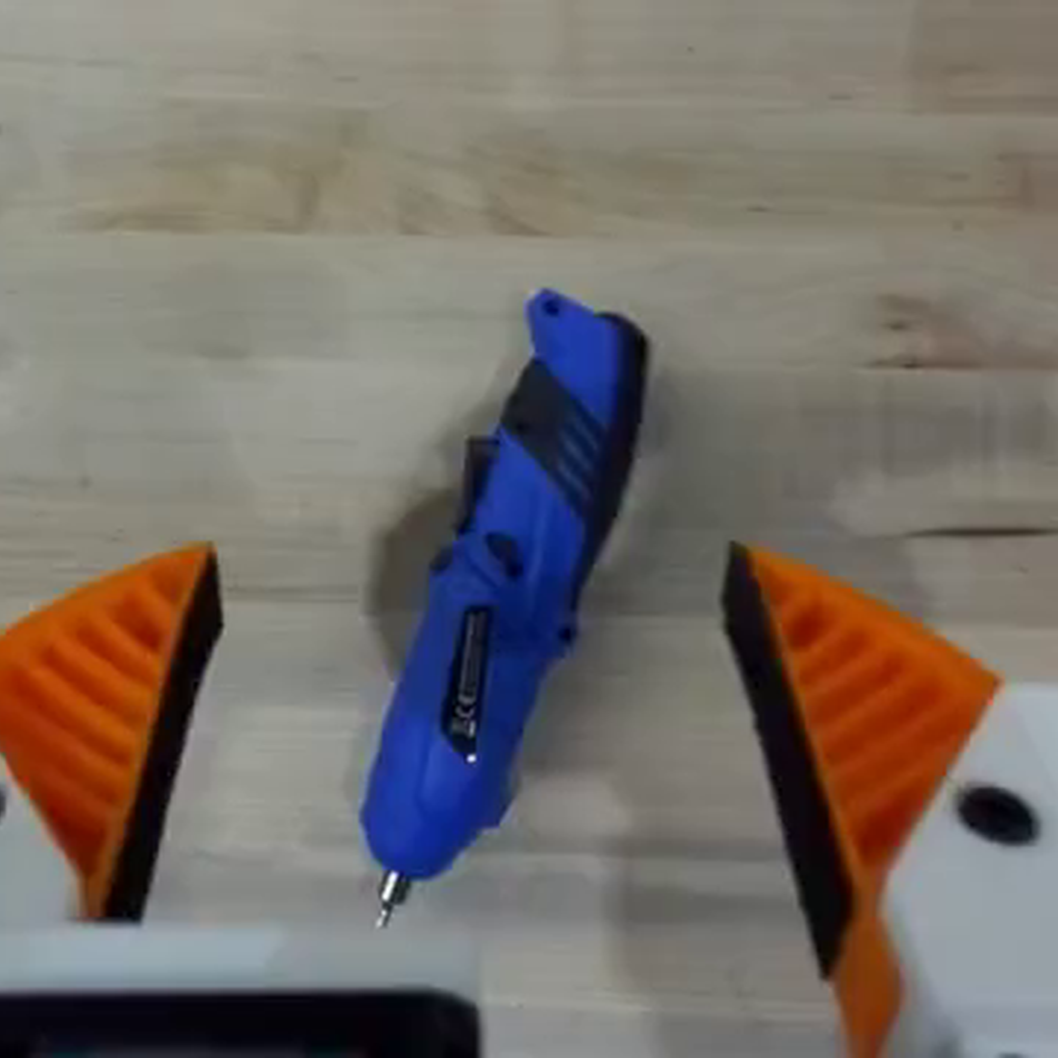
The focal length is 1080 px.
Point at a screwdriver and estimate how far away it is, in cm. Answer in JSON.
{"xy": [498, 601], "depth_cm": 35.5}
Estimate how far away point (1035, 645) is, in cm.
38.7
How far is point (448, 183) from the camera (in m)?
0.393
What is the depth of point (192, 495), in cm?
40.0
